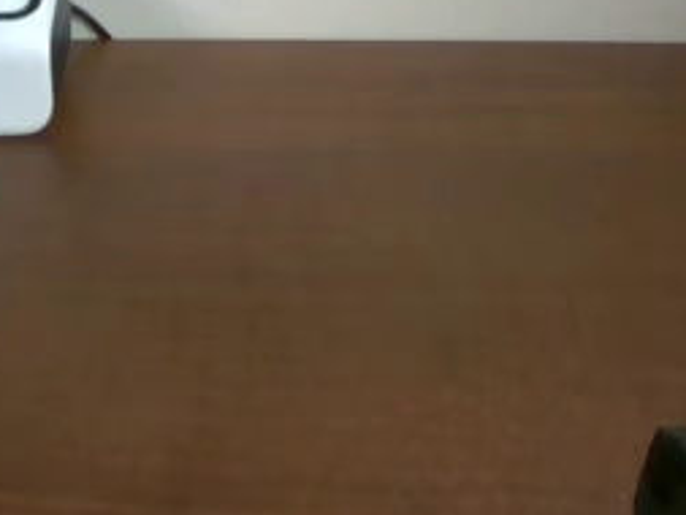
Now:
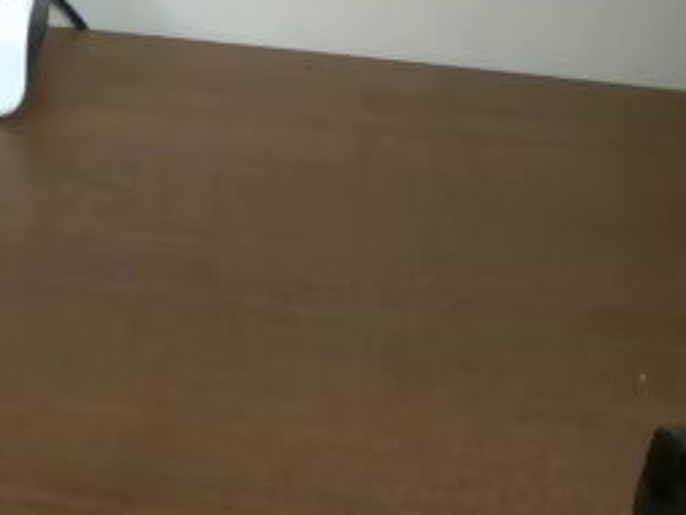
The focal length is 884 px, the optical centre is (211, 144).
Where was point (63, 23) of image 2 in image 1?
[87, 35]
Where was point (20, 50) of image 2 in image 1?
[44, 66]
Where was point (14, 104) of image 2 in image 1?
[44, 120]
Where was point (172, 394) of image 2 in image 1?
[219, 395]
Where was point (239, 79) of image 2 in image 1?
[266, 75]
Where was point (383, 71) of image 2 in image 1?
[410, 53]
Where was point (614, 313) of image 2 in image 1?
[664, 277]
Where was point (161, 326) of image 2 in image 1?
[204, 328]
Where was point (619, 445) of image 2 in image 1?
[679, 412]
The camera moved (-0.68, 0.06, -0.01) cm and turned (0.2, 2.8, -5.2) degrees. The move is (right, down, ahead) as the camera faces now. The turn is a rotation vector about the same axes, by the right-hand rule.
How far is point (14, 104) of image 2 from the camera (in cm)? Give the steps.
In image 1: (44, 120)
Lens distortion: small
With the camera's turn undone = (44, 120) rotated by (-0.2, -2.8, 5.2) degrees = (2, 106)
Shift in x = 2 - 14 = -12 px
Pixels from centre = 2 - 211 = -209 px
Depth = (focal length · move right - pixels from centre · move ahead) / shift = (884 · (-0.68) - (-209) · (-0.01)) / (-12) = (-601.12 - 2.09) / (-12) = -603.21 / (-12) = 50.3 cm
